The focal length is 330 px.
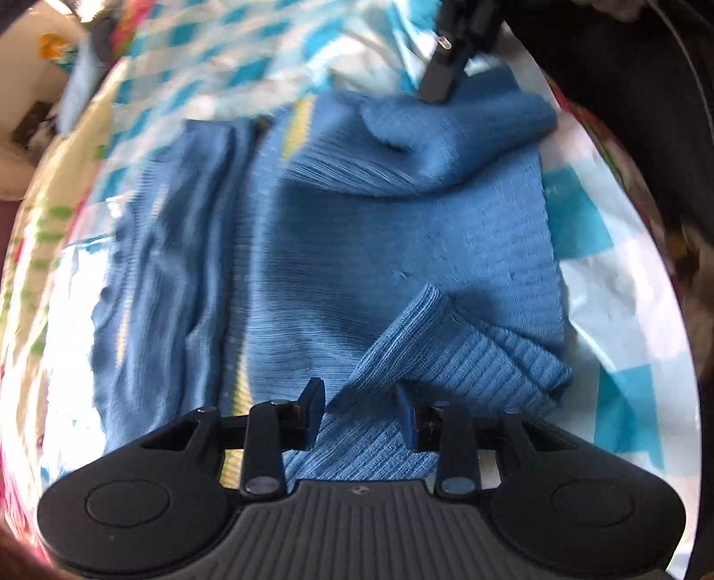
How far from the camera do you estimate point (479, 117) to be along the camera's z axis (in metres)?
0.16

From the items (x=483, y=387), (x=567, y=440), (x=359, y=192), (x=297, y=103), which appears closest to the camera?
(x=567, y=440)

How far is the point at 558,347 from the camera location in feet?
0.47

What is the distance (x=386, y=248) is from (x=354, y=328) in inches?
1.94

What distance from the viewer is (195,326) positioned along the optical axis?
238 mm

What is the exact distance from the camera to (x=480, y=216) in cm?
17.2

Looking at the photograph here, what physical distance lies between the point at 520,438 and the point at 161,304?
0.882ft

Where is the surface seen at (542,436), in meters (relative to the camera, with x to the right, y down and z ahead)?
(0.051, 0.035, 0.078)

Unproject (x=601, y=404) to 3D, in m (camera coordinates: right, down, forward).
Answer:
(0.126, 0.049, 0.134)

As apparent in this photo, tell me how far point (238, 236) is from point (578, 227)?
0.24m

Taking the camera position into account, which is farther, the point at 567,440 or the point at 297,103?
the point at 297,103

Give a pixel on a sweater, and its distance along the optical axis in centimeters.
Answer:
[357,241], 19.1 centimeters

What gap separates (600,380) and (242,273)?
0.800ft

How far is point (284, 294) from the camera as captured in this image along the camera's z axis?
0.19m

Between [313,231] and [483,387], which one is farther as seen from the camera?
[313,231]

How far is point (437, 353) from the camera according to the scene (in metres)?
0.14

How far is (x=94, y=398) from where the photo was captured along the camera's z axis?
0.28 meters

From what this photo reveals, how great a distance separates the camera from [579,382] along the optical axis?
5.55 inches
